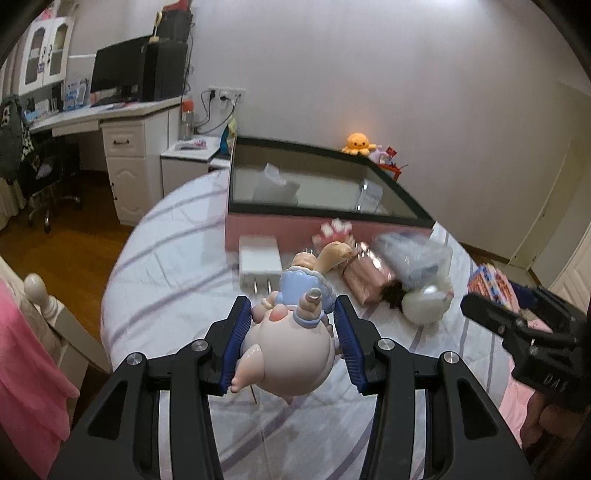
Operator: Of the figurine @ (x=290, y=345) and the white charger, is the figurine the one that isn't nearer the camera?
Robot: no
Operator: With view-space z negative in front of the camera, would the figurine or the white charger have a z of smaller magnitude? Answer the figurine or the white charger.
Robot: the figurine
